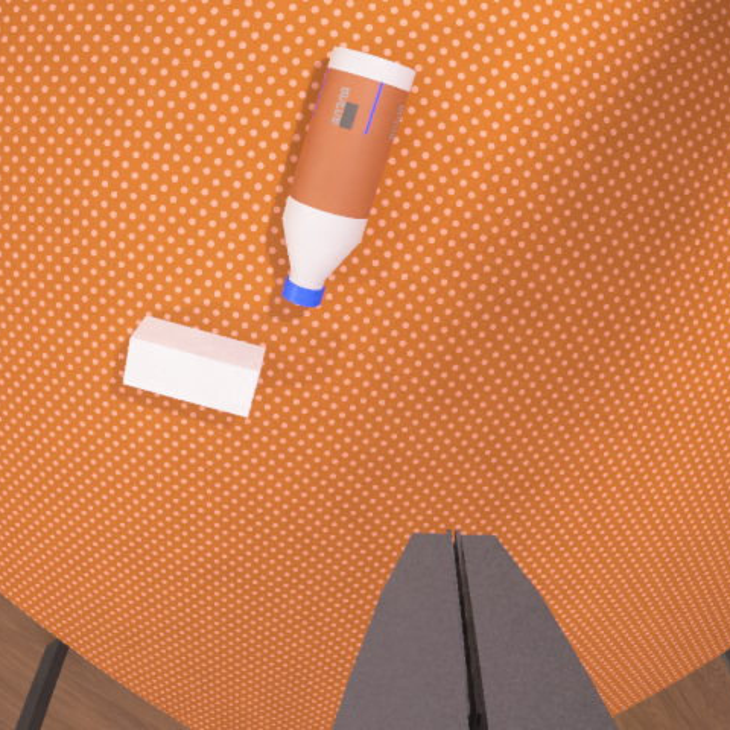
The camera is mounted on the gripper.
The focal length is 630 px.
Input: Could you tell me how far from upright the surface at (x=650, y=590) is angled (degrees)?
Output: Approx. 90°.
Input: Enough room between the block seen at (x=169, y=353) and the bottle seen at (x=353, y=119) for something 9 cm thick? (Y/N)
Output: N.
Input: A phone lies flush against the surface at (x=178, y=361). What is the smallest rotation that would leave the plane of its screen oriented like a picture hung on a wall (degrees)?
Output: Approx. 89°.
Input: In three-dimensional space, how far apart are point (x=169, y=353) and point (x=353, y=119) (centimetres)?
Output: Approx. 22 cm.
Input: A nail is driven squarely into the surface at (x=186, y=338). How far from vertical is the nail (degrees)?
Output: Approx. 90°.
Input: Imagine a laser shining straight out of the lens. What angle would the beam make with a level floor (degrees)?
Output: Approx. 65°.
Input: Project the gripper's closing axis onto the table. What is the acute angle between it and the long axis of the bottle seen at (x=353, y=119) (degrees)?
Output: Approx. 74°.
